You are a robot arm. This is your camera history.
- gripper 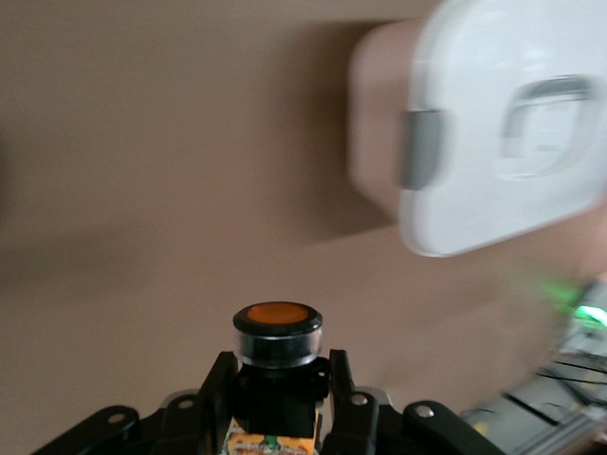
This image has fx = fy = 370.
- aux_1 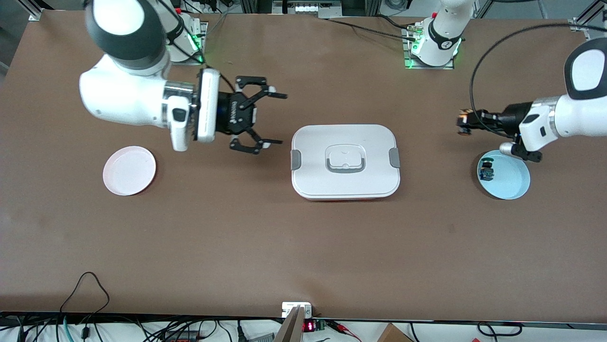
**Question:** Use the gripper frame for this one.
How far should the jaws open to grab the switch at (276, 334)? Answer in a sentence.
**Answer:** The width of the switch at (276, 334) is 30 mm.

